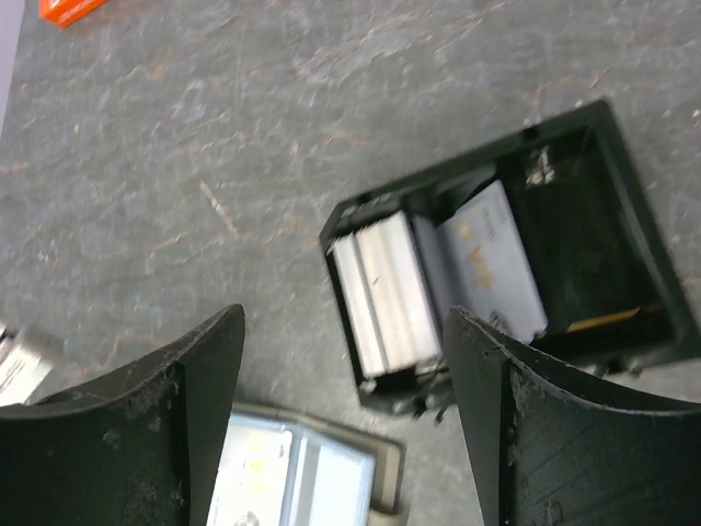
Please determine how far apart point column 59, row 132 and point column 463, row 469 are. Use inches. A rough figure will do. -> 21 in
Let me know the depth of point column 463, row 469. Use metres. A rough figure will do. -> 0.28 m
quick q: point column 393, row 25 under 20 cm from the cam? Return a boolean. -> False
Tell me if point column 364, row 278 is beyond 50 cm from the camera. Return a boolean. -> False
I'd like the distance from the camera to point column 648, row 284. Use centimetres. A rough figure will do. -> 19 cm
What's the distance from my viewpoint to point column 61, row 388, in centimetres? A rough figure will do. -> 45 cm
